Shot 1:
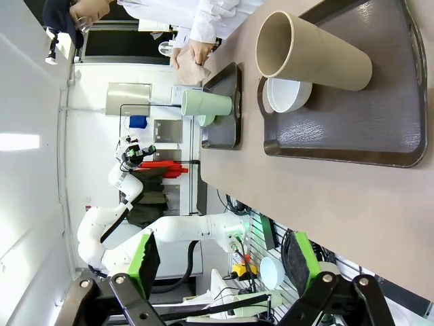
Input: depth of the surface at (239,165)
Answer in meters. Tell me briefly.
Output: 0.8m from the camera.
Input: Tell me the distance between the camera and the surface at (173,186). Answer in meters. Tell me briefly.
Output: About 4.5m.
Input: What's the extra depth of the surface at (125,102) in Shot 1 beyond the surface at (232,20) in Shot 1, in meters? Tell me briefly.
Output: The surface at (125,102) in Shot 1 sits 3.4m further back.
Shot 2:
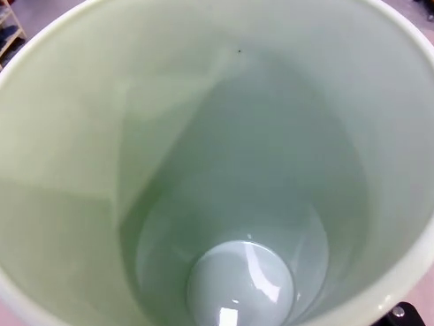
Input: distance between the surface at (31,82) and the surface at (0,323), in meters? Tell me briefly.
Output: About 0.3m.
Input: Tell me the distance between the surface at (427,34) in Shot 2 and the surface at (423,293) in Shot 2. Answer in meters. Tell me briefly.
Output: 0.4m or so.
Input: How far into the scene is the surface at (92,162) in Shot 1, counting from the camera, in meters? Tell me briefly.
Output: I'd say 4.1m.
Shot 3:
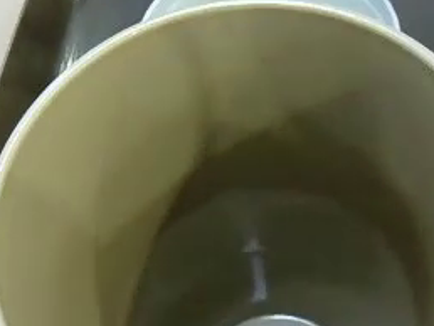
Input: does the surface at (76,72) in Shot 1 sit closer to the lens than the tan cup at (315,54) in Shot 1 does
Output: no
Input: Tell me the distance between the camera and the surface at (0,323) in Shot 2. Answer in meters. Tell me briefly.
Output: Somewhere near 0.2m.
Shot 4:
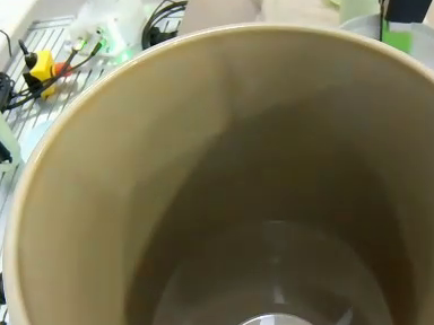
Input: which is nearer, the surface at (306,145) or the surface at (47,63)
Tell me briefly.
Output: the surface at (306,145)
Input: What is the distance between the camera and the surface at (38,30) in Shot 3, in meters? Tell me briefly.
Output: Maybe 0.3m.
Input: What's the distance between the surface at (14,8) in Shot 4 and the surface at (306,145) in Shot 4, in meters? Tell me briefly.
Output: 1.2m or so.
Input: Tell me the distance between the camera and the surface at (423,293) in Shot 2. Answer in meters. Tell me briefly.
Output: Estimated at 0.2m.
